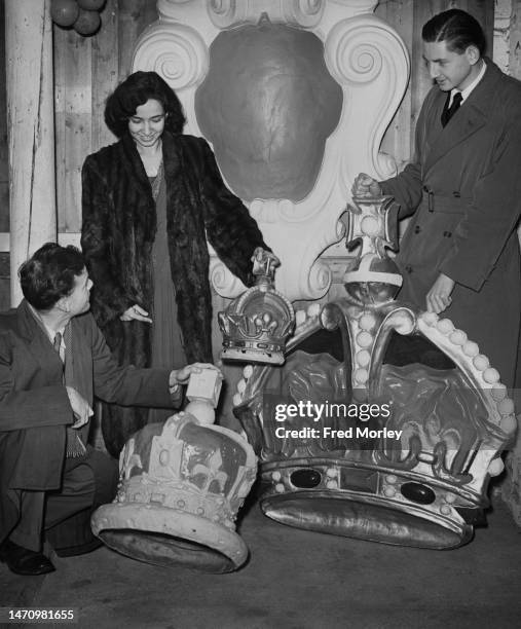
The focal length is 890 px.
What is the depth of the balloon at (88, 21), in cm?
378.3
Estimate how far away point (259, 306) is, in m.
2.959
